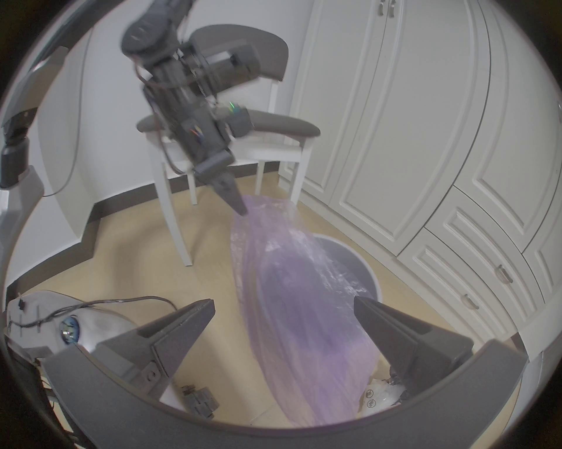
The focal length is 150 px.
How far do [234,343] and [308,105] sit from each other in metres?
0.951

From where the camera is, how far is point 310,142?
1.080ft

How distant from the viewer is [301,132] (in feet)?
0.940

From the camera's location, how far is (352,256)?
1.010 ft

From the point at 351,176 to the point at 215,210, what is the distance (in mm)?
641

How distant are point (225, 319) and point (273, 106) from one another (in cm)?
77.7

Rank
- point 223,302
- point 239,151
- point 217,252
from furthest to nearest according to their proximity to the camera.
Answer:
point 217,252, point 223,302, point 239,151

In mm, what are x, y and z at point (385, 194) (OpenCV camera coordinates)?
(406, -118, 512)

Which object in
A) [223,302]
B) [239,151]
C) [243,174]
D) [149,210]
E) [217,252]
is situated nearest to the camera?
[239,151]

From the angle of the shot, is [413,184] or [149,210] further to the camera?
[149,210]

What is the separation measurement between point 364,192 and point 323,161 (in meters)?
0.244

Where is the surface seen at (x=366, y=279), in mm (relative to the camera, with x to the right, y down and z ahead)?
(175, 110, 273)

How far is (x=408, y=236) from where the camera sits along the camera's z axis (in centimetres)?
48.3

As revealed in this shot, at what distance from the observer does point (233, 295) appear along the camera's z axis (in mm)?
421

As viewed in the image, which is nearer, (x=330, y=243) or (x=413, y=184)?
(x=330, y=243)

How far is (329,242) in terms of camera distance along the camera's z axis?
32.5 cm

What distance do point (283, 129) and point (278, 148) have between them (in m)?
0.054

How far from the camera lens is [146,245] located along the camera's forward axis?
472 mm

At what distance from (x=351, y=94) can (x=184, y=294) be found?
0.922 metres

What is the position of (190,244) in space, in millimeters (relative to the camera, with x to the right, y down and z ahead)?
(-341, 74, 524)

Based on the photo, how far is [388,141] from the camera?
0.429m

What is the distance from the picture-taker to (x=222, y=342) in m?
0.314

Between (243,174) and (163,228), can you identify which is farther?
(243,174)
